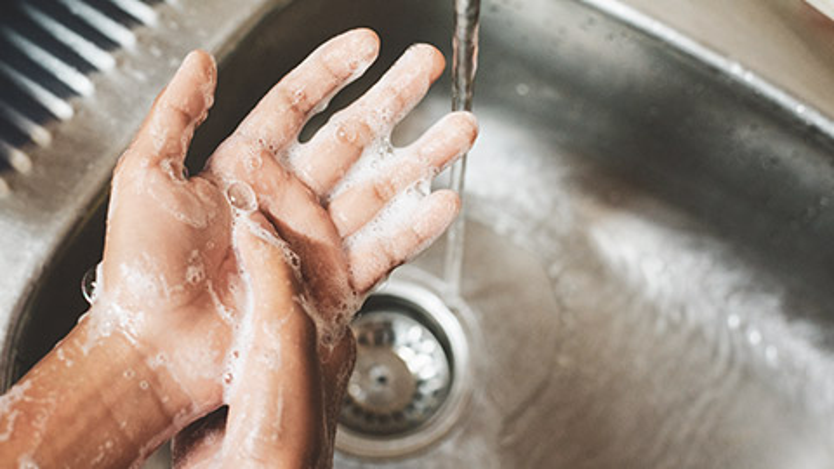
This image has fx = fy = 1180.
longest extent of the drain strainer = 108 millimetres
